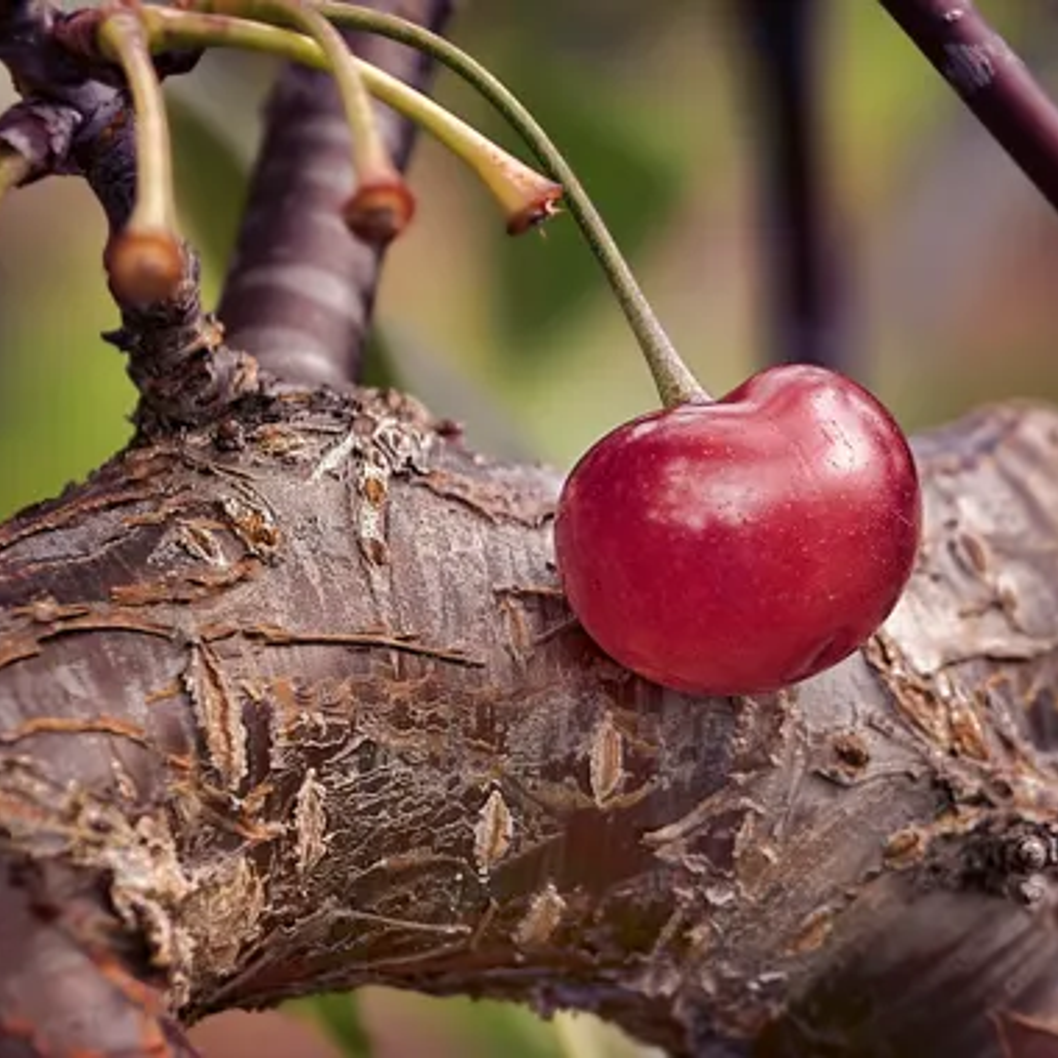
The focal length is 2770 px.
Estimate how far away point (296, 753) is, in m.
0.163
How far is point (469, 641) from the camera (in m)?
0.171
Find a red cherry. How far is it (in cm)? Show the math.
Position in the image: (741, 533)
Endpoints: (572, 602), (914, 463)
Apparent size = sqrt((914 - 572)^2 + (602 - 463)^2) = 369 px
True size: about 2.1 cm
Depth = focal length * true size / apparent size = 2770 * 2.1 / 369 = 15.8 cm
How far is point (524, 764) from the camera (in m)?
0.173
